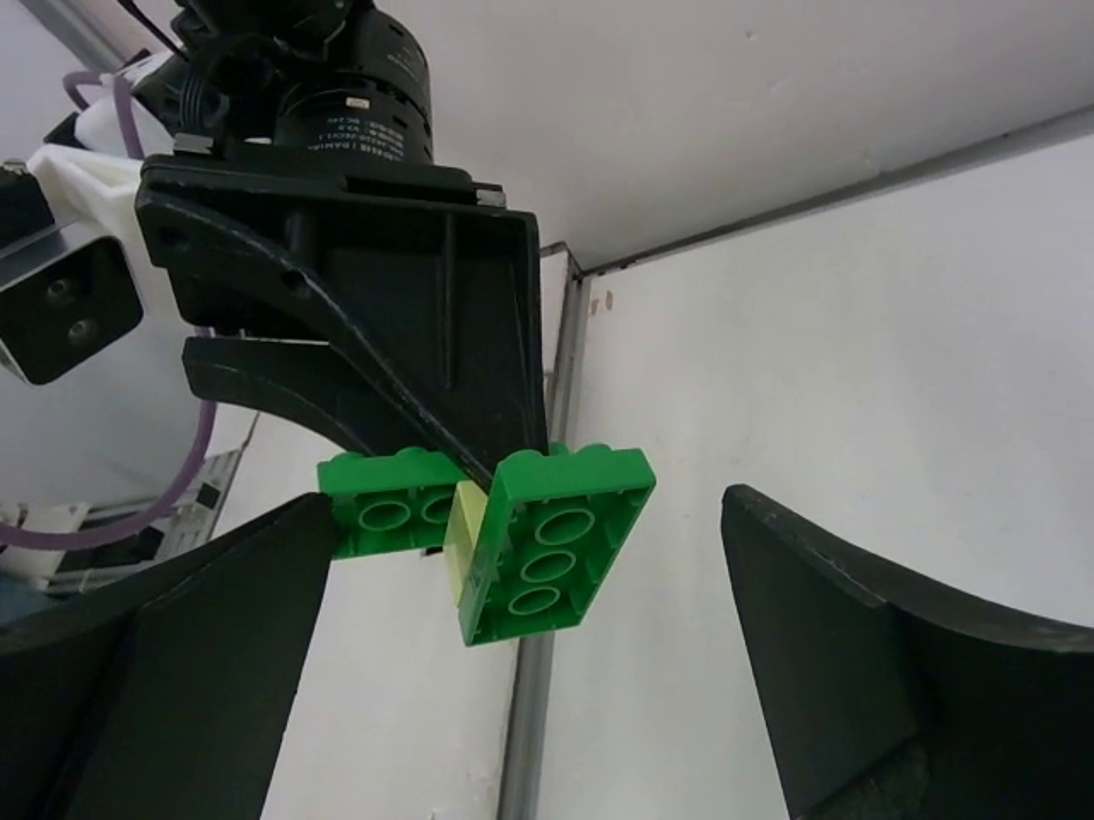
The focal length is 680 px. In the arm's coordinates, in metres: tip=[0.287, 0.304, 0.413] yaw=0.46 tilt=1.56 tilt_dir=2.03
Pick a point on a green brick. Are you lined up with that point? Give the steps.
Green brick: at (564, 508)
Spot straight below the gripper: (526, 502)
Error right in the picture ≈ 0.010 m
Error up in the picture ≈ -0.006 m
Picture right, in the arm's axes = (cos(yaw), sin(yaw)) = (cos(0.46), sin(0.46)) = (0.896, 0.444)
Picture up, in the arm's axes = (-sin(yaw), cos(yaw)) = (-0.444, 0.896)
Move = error right * picture right + error up * picture up = 0.010 * (0.896, 0.444) + (-0.006) * (-0.444, 0.896) = (0.012, -0.001) m
New position = tip + move = (0.287, 0.304) + (0.012, -0.001) = (0.299, 0.303) m
Length of the move = sqrt(0.012^2 + (-0.001)^2) = 0.012 m
Lined up (within 0.02 m)? 0.012 < 0.02, so yes
